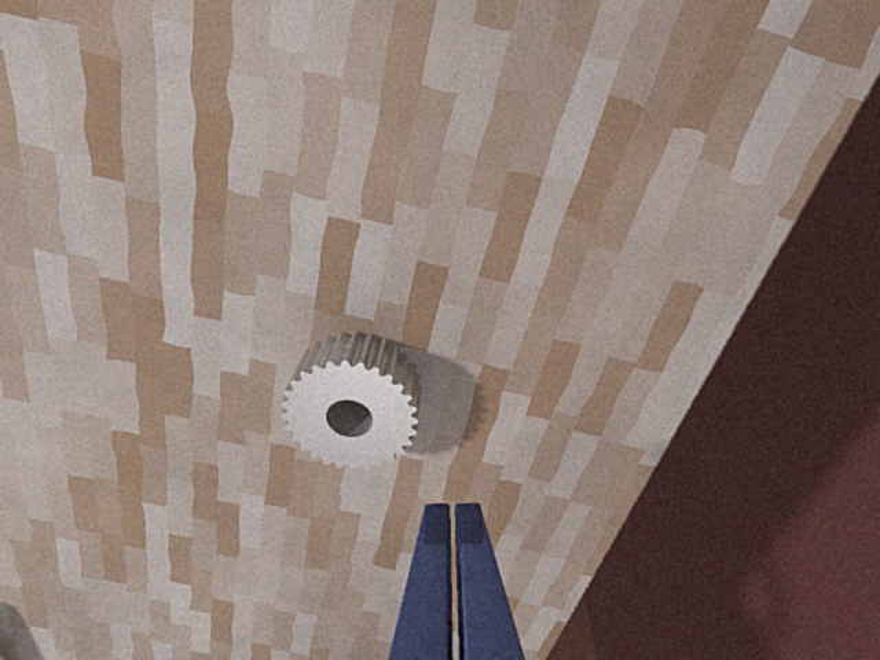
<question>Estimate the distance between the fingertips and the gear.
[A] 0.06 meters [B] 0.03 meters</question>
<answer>[A] 0.06 meters</answer>
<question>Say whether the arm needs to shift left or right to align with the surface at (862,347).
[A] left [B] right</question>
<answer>[B] right</answer>
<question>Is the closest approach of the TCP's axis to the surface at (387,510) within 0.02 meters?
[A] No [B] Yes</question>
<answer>[A] No</answer>
